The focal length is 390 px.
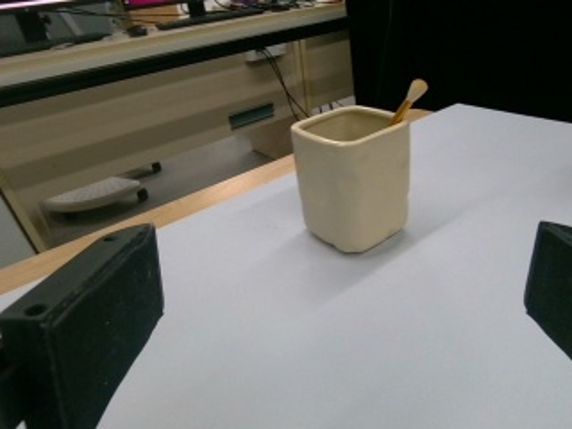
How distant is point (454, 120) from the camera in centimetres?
59.4

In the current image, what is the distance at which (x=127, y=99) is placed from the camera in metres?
1.35

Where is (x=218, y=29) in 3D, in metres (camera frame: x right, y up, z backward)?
(-0.231, 0.639, -1.345)

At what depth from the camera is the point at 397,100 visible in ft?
5.04

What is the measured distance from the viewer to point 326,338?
0.27 meters

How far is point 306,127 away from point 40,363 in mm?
306

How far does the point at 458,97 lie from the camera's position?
4.724ft

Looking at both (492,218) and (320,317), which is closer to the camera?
(320,317)

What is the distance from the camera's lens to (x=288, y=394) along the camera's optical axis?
23.6 cm

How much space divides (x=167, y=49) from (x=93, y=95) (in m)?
0.28

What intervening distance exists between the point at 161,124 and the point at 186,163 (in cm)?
83.1

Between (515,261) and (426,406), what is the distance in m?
0.16

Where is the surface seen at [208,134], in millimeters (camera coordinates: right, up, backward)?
(-310, 318, -1565)

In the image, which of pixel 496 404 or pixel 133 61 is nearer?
pixel 496 404

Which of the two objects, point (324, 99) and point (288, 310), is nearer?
point (288, 310)

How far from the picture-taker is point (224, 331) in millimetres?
288

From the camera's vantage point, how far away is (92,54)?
1.22 m

